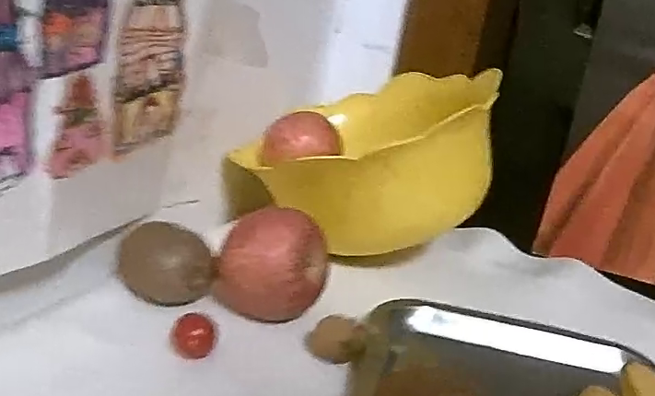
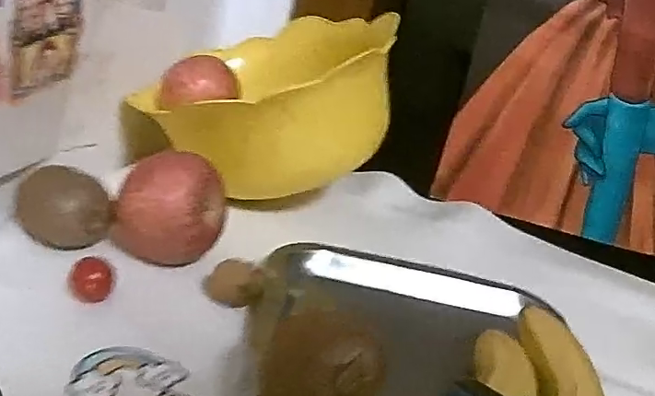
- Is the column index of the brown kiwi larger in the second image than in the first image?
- No
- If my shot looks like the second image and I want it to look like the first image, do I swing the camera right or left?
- Left
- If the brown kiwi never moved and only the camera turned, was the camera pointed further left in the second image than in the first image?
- No
